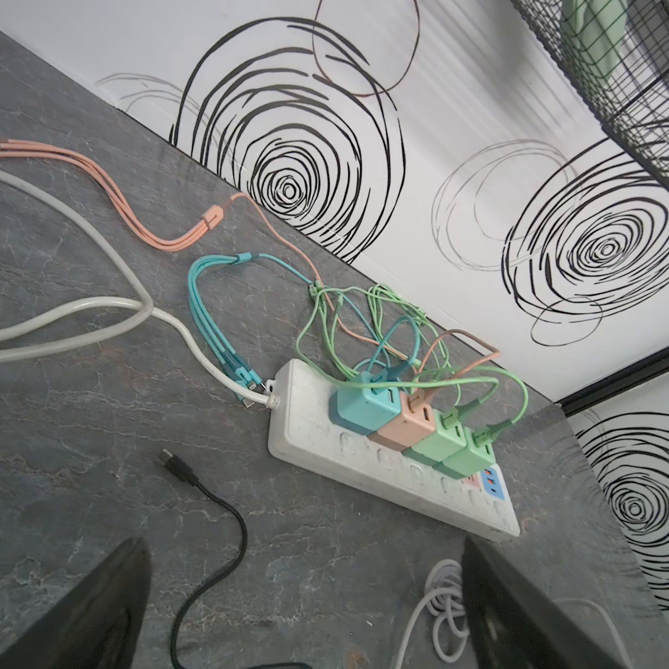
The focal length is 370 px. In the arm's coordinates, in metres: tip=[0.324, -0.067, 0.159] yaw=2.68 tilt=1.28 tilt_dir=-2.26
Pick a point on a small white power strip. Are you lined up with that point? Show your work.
Small white power strip: pixel (311, 442)
Spot straight below the gripper: (119, 632)
Offset right in the image ≈ 0.099 m
Offset up in the image ≈ 0.113 m
Image right, in the arm's axes = (cos(yaw), sin(yaw)) = (cos(2.68), sin(2.68)) = (-0.895, 0.445)
Image up, in the arm's axes = (-sin(yaw), cos(yaw)) = (-0.445, -0.895)
Move = offset right * image right + offset up * image up = 0.099 * (-0.895, 0.445) + 0.113 * (-0.445, -0.895) = (-0.139, -0.057) m
New position = tip + move = (0.324, -0.067) + (-0.139, -0.057) = (0.185, -0.124) m
Distance to move = sqrt((-0.139)^2 + (-0.057)^2) = 0.150 m
Lined up (within 0.02 m)? 0.150 >= 0.02, so no
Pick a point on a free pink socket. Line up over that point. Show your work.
Free pink socket: pixel (411, 426)
Spot straight below the gripper: (119, 632)
Offset right in the image ≈ 0.174 m
Offset up in the image ≈ 0.132 m
Image right, in the arm's axes = (cos(yaw), sin(yaw)) = (cos(2.68), sin(2.68)) = (-0.895, 0.445)
Image up, in the arm's axes = (-sin(yaw), cos(yaw)) = (-0.445, -0.895)
Move = offset right * image right + offset up * image up = 0.174 * (-0.895, 0.445) + 0.132 * (-0.445, -0.895) = (-0.214, -0.041) m
New position = tip + move = (0.324, -0.067) + (-0.214, -0.041) = (0.110, -0.108) m
Distance to move = sqrt((-0.214)^2 + (-0.041)^2) = 0.218 m
Lined up before moving (within 0.02 m)? 0.218 >= 0.02, so no
